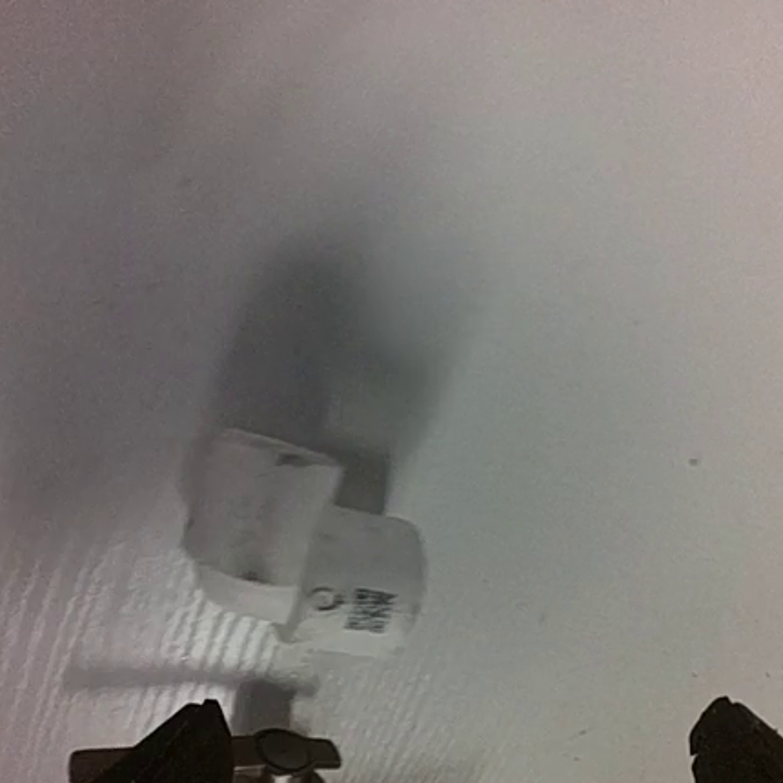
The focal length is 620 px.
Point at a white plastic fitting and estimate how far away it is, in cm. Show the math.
Pixel: (334, 574)
Endpoints: (189, 512), (422, 586)
Size in pixels = √((422 − 189)² + (586 − 512)²) = 244 px
Actual size ≈ 5.7 cm
Distance from the camera = focal length × actual size / size in pixels = 620 × 5.7 / 244 = 14.5 cm
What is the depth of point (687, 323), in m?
0.222
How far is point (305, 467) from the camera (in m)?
0.132
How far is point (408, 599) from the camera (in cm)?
14.3
